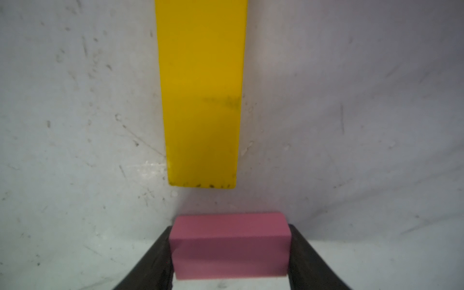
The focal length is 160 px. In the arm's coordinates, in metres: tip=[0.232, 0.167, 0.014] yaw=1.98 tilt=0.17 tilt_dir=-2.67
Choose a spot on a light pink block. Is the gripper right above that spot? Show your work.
Light pink block: pixel (230, 248)
Where the gripper would land: (230, 234)
Error right in the picture: about 0.000 m
Error up in the picture: about 0.005 m (measured parallel to the ground, though from here the point appears below the landing spot)
Picture right, in the arm's axes = (cos(yaw), sin(yaw)) = (cos(1.98), sin(1.98)) = (-0.398, 0.917)
Picture up, in the arm's axes = (-sin(yaw), cos(yaw)) = (-0.917, -0.398)
Move = error right * picture right + error up * picture up = 0.000 * (-0.398, 0.917) + 0.005 * (-0.917, -0.398) = (-0.005, -0.002) m
New position = tip + move = (0.232, 0.167) + (-0.005, -0.002) = (0.227, 0.165) m
Length of the move = sqrt((-0.005)^2 + (-0.002)^2) = 0.005 m
Lined up (within 0.02 m)? 0.005 < 0.02, so yes
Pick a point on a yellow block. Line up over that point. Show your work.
Yellow block: pixel (201, 100)
Where the gripper would land: (230, 234)
Error right in the picture: about -0.011 m
Error up in the picture: about 0.072 m
Picture right, in the arm's axes = (cos(yaw), sin(yaw)) = (cos(1.98), sin(1.98)) = (-0.398, 0.917)
Picture up, in the arm's axes = (-sin(yaw), cos(yaw)) = (-0.917, -0.398)
Move = error right * picture right + error up * picture up = -0.011 * (-0.398, 0.917) + 0.072 * (-0.917, -0.398) = (-0.062, -0.039) m
New position = tip + move = (0.232, 0.167) + (-0.062, -0.039) = (0.170, 0.128) m
Length of the move = sqrt((-0.062)^2 + (-0.039)^2) = 0.073 m
Lined up to begin with (within 0.02 m)? 0.073 >= 0.02, so no
